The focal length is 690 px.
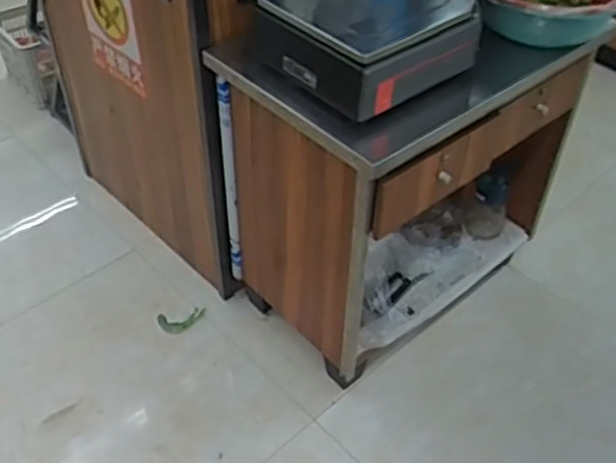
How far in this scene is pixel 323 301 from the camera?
1.535m

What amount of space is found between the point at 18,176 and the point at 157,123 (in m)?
0.709

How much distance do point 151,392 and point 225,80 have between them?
791mm

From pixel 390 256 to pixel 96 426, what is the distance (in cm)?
82.0

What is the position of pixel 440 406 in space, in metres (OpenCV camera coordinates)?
(0.316, 0.417, 1.656)

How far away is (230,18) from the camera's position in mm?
1384

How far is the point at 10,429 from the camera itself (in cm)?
163.5

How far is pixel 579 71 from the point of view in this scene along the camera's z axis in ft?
4.753

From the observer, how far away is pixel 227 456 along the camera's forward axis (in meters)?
1.596

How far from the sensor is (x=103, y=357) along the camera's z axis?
1.744m

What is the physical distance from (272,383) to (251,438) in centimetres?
16.5

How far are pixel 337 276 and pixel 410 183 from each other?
0.277 metres

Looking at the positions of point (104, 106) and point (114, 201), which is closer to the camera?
point (104, 106)

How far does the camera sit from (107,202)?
7.098ft

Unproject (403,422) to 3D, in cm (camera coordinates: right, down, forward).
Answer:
(22.7, 45.2, 164.2)

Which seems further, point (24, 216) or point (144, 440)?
point (24, 216)

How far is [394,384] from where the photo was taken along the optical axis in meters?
1.658

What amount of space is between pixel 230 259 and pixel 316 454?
531mm

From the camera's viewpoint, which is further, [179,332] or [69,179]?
[69,179]

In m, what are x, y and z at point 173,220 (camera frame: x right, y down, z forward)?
(-0.375, -0.030, 1.920)

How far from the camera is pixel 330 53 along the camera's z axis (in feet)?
3.771

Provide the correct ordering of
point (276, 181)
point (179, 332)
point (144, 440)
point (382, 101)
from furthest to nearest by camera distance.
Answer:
1. point (179, 332)
2. point (144, 440)
3. point (276, 181)
4. point (382, 101)

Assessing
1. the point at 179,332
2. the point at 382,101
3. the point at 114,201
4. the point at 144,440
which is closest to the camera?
the point at 382,101
